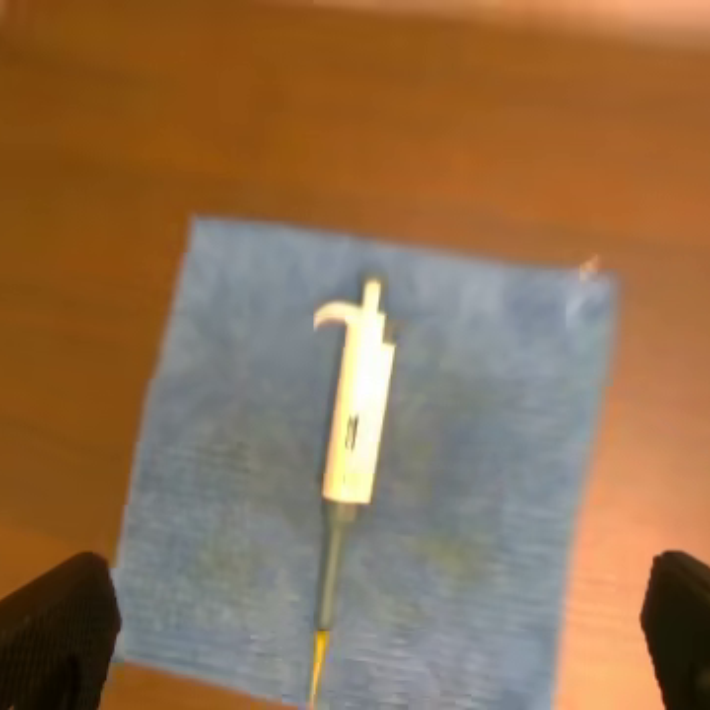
<question>how far is the pipette near (355, 403) off the gripper centerline, left or right?</question>
<answer>Left by 2.3 centimeters.</answer>
<question>tcp to the pipette near (355, 403) along the approach axis, how far</question>
<answer>27.8 centimeters.</answer>
